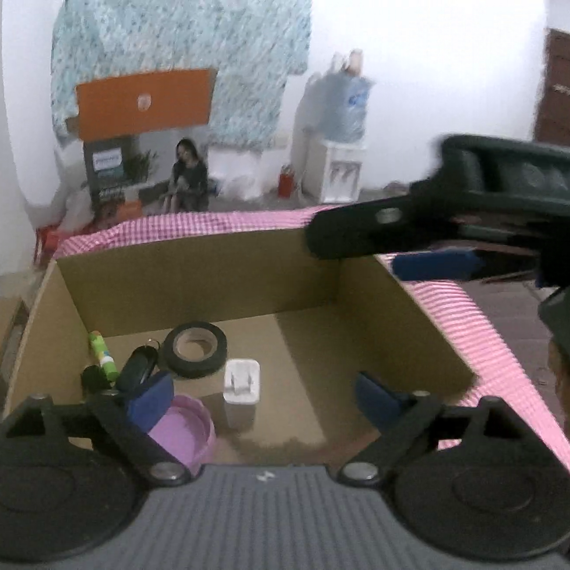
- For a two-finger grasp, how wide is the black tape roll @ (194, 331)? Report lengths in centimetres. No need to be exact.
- I'd say 7 centimetres.
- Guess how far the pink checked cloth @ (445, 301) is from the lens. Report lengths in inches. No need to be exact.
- Roughly 17 inches.
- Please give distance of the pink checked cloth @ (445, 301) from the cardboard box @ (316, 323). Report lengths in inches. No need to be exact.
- About 8 inches apart.
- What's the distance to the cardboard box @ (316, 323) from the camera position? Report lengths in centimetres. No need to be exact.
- It's 39 centimetres away.
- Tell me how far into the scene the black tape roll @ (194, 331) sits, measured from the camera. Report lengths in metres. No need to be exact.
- Around 0.35 metres.
